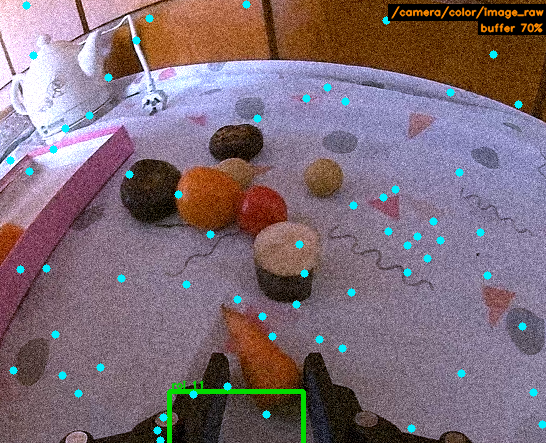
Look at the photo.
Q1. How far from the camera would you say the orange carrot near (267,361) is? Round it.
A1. 4 inches.

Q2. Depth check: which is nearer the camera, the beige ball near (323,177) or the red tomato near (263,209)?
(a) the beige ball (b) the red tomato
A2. b

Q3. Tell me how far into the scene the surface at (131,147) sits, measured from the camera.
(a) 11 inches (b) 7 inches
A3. a

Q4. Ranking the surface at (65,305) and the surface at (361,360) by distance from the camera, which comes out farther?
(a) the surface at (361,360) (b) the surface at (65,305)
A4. b

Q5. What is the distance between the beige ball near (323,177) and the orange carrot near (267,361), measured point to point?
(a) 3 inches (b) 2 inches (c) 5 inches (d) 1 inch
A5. c

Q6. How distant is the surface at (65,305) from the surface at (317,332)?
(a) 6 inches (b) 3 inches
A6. a

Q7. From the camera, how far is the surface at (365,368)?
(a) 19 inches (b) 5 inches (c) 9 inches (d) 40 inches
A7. b

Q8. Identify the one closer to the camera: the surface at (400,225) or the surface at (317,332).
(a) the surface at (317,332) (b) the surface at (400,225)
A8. a

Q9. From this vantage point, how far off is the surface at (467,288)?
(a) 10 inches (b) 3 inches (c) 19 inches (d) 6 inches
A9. d

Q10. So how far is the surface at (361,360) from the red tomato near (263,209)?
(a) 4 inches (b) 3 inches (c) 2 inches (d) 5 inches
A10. a

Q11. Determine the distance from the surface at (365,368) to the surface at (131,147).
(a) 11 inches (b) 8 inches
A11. a

